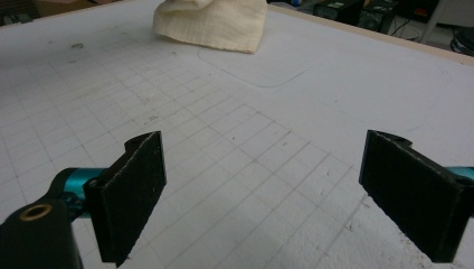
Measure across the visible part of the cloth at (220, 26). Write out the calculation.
True span ≈ 16.6 cm
Endpoints: (153, 26), (263, 26)
Apparent span = 263 − 153 = 110 px
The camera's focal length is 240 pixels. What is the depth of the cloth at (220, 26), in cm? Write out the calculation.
Distance = focal length × true span / apparent span = 240 × 16.6 / 110 = 36.2 cm
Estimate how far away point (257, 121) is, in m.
0.23
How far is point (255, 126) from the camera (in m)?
0.23
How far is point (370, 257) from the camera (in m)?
0.14
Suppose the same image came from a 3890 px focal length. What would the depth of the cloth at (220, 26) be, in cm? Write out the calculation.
Distance = focal length × true span / apparent span = 3890 × 16.6 / 110 = 587.0 cm
